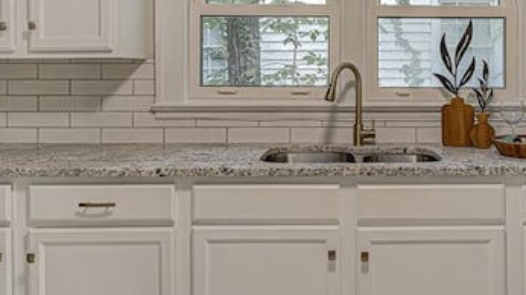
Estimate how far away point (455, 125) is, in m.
2.822
